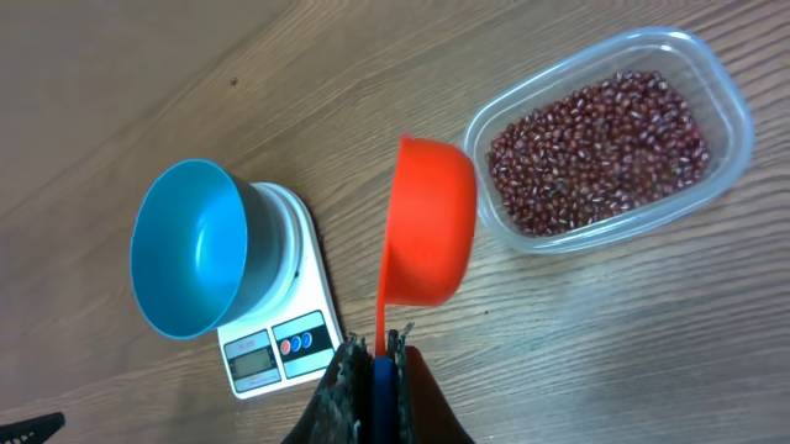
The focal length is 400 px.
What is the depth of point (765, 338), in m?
0.256
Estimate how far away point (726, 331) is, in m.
0.265
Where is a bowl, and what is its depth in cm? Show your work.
Position in the image: (664, 49)
Endpoints: (566, 60), (645, 230)
Size in pixels = sqrt((645 - 566)^2 + (230 - 60)^2) = 187 px
Actual size: about 12.1 cm
Depth = focal length * actual size / size in pixels = 400 * 12.1 / 187 = 25.9 cm
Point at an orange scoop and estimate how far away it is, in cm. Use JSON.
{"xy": [428, 234], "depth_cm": 11.0}
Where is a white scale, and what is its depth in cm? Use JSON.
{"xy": [280, 341], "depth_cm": 40.8}
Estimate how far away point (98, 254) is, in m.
0.620
